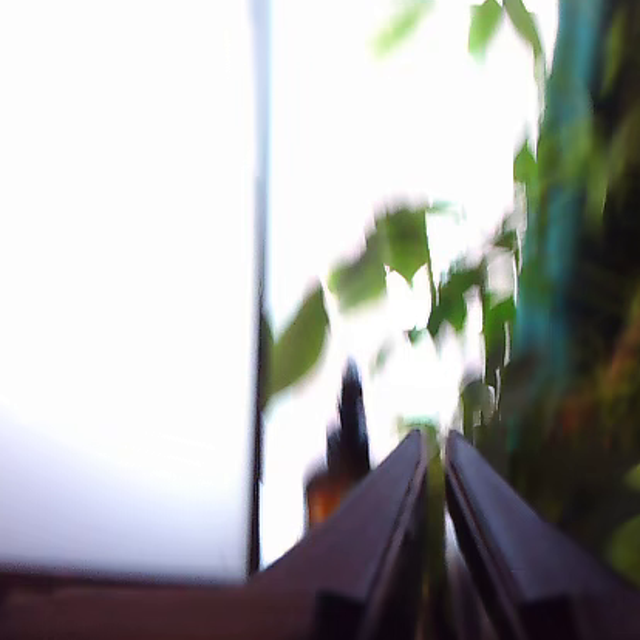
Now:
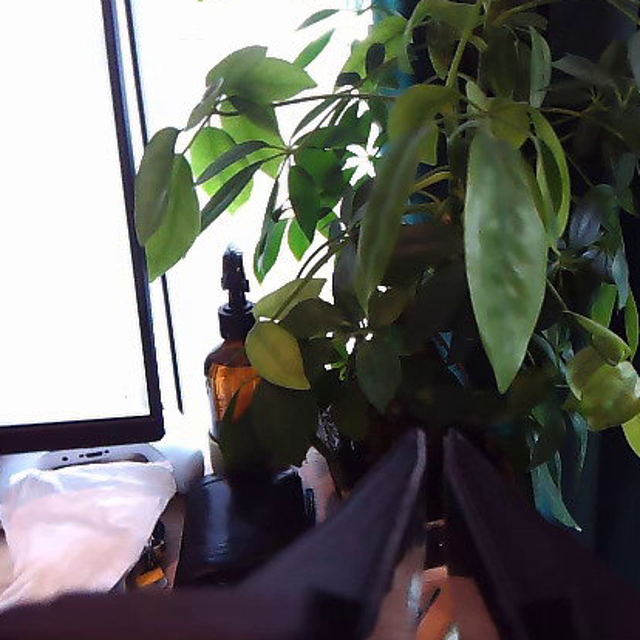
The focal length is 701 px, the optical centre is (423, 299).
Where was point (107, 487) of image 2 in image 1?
hidden
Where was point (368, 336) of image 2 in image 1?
hidden
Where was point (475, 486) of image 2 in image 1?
on the gripper
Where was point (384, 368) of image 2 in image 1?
hidden
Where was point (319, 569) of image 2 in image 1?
on the gripper
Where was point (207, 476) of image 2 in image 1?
hidden
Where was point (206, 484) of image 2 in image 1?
hidden
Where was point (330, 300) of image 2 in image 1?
hidden
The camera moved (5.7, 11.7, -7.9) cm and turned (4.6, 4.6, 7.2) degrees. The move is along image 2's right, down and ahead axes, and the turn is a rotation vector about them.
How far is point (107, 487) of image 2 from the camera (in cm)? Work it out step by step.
Same point in image 1: hidden, so can't triangulate
Depth by eye ≈ 48.3 cm
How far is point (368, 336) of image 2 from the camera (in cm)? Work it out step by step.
Same point in image 1: hidden, so can't triangulate
Depth by eye ≈ 43.1 cm
